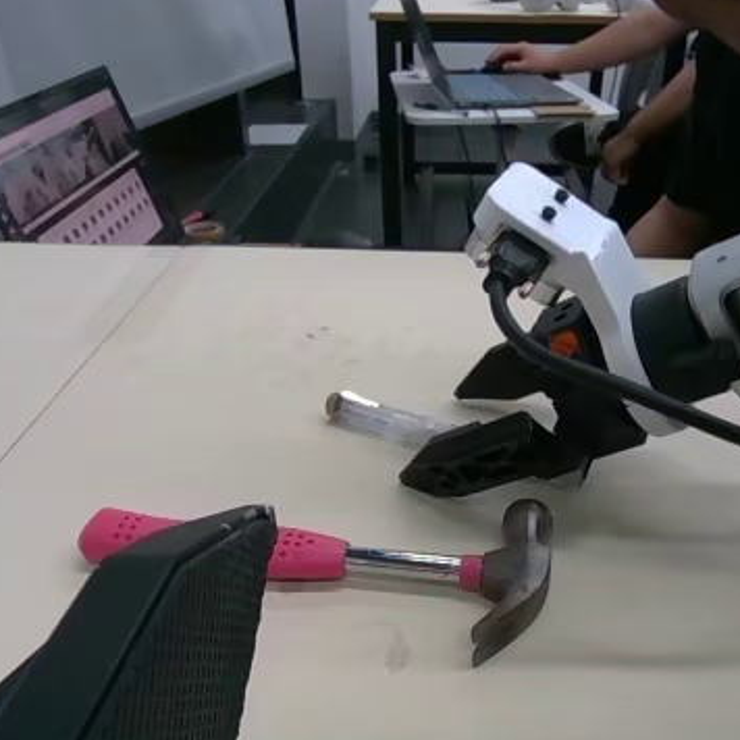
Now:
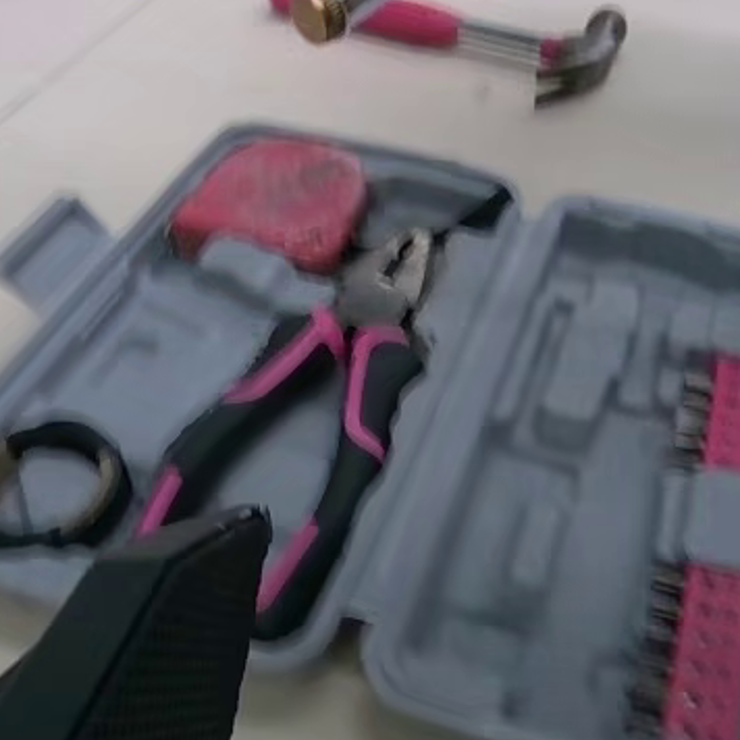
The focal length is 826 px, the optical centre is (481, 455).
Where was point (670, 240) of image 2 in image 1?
out of view
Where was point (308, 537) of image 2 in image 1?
out of view
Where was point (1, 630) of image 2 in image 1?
out of view
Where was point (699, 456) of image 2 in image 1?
out of view
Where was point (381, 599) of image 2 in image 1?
out of view
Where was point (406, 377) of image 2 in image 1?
out of view
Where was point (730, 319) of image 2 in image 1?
out of view
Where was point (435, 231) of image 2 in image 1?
out of view
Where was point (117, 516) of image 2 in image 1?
out of view
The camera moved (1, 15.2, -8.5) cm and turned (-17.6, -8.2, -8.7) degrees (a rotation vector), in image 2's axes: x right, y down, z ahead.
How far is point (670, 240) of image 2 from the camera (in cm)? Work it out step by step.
Same point in image 1: out of view, so can't triangulate
Estimated depth ~ 28.0 cm
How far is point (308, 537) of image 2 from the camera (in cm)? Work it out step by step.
Same point in image 1: out of view, so can't triangulate
Estimated depth ~ 20.4 cm
